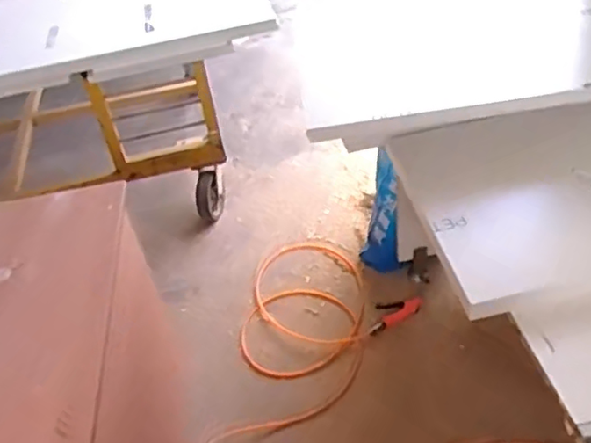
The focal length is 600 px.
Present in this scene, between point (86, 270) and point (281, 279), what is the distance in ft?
3.517

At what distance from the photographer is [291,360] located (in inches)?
71.87

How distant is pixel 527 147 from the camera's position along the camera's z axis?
1.115 meters

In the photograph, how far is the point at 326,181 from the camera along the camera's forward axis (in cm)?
240.0

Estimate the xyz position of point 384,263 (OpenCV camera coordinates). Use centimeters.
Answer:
(28.8, 13.3, 195.4)

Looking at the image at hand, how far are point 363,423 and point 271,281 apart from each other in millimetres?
533

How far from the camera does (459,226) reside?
3.289 feet

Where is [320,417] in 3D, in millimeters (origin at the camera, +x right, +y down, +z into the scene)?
(70, 545, 1721)

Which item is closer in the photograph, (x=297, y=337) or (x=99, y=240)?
(x=99, y=240)

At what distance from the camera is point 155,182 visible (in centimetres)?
208.3

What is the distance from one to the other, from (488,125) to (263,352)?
3.455 feet

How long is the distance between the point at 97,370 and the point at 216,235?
140.3 cm

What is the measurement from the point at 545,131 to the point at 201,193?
1338 millimetres

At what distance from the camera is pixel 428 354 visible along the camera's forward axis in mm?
1845

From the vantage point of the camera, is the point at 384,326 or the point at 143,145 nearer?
the point at 384,326

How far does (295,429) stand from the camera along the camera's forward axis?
5.577 ft

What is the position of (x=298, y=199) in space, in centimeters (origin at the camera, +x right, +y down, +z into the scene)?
(1.1, -9.0, 236.6)

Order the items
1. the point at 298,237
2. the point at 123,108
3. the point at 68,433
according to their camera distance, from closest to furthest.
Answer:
the point at 68,433 → the point at 123,108 → the point at 298,237

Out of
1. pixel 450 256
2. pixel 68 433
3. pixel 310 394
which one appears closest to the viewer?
pixel 68 433

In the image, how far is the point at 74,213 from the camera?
1198mm

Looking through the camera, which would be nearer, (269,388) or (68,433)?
(68,433)

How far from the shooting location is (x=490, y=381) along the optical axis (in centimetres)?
186.3

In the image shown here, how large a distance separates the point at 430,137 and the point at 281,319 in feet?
3.199
